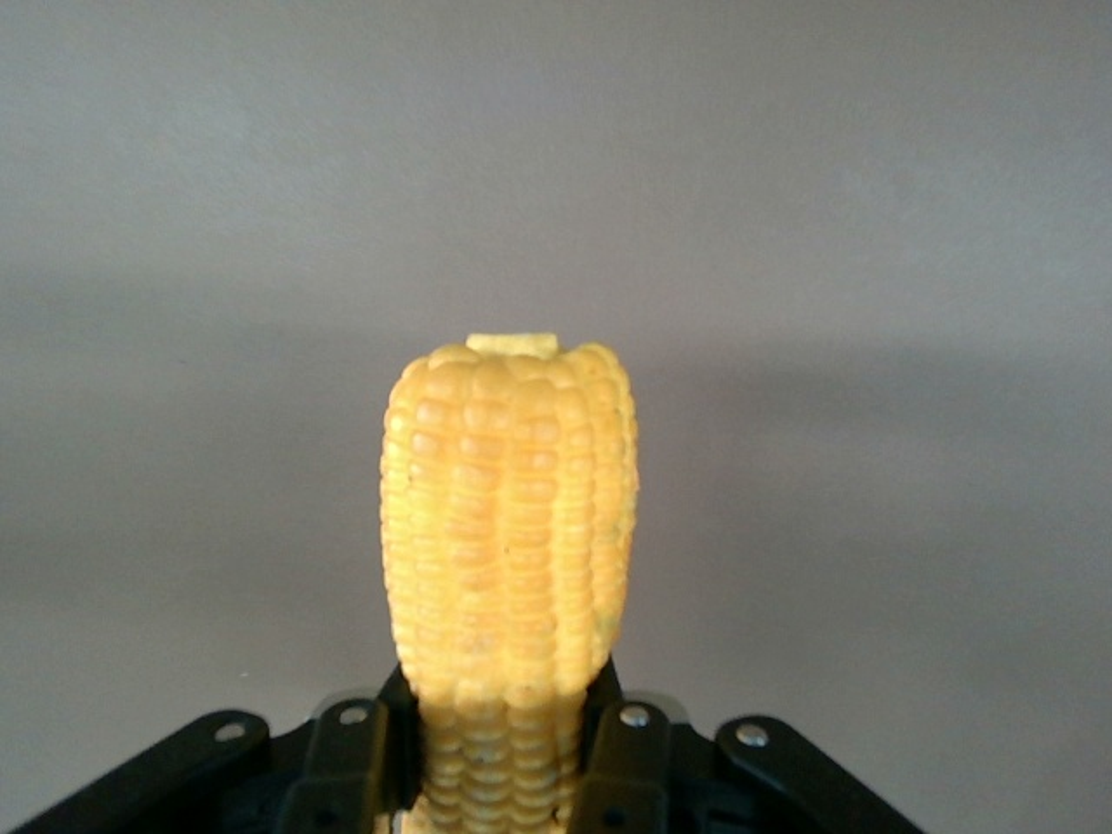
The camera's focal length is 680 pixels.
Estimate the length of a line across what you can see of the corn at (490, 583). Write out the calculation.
True span: about 4.5 cm
Endpoints: (386, 583), (626, 583)
Span in the image = 626 - 386 = 240 px
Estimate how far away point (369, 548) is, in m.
0.291
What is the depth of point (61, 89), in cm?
25.2
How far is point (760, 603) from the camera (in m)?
0.288
